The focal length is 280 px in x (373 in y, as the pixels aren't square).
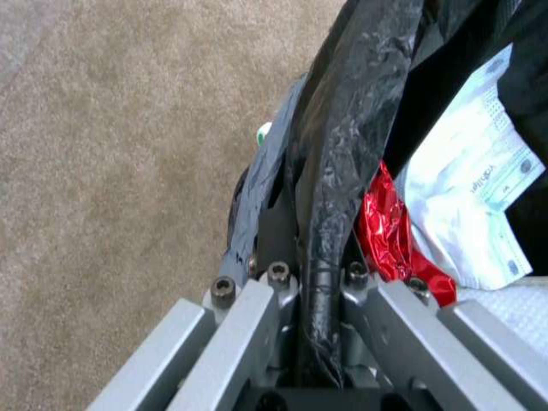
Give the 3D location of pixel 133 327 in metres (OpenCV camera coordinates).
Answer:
(-0.149, 0.099, 0.293)

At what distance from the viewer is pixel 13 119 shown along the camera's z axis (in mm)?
300

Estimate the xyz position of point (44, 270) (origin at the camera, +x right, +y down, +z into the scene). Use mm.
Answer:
(-230, 51, 276)

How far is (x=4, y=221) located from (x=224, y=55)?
0.31 metres

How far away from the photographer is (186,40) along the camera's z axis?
416mm

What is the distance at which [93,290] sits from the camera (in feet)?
0.94

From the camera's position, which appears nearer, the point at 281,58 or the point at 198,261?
the point at 198,261

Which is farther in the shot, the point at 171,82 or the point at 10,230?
the point at 171,82

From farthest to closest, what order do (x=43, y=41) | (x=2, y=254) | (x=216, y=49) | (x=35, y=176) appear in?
(x=216, y=49) > (x=43, y=41) > (x=35, y=176) > (x=2, y=254)

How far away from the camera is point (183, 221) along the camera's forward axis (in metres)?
0.34

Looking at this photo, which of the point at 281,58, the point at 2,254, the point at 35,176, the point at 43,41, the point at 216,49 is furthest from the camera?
the point at 281,58

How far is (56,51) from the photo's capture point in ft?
1.10

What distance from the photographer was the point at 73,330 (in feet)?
0.89

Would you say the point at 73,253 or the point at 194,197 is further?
the point at 194,197

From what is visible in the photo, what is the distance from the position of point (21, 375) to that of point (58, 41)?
285 mm

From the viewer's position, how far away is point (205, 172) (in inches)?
14.68

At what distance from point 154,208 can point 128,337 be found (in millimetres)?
110

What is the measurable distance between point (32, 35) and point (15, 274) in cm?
21.6

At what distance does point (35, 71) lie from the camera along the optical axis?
322mm

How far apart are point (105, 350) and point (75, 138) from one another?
18.2 centimetres

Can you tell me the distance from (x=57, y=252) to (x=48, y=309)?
0.140ft

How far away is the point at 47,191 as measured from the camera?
295 mm

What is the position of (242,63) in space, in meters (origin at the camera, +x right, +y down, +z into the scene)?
(-0.050, -0.168, 0.447)
